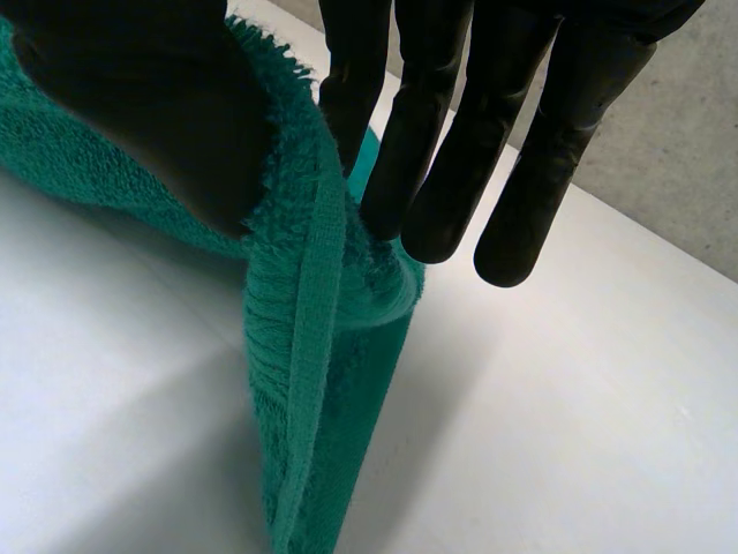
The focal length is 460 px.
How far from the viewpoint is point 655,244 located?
51.9 centimetres

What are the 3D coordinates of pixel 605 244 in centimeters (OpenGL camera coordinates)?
(25.0, 3.0, -46.8)

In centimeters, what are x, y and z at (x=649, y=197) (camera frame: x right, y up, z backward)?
(34.9, 9.2, -55.3)

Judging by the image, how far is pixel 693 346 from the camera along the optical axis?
0.37 meters

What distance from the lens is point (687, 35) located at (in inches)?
19.07

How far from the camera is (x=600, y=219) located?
51.0cm

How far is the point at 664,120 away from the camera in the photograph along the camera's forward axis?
51.9 cm

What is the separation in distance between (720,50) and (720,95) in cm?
4.5

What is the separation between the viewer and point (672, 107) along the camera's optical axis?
0.51m

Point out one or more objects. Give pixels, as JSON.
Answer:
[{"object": "table", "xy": [575, 440]}, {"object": "towel", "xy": [323, 381]}]

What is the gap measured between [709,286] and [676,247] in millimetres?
66

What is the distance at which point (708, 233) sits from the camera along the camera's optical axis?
53.2cm

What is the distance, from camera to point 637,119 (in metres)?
0.53

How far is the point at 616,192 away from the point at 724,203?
11.2 centimetres

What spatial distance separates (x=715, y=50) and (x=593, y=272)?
294 millimetres
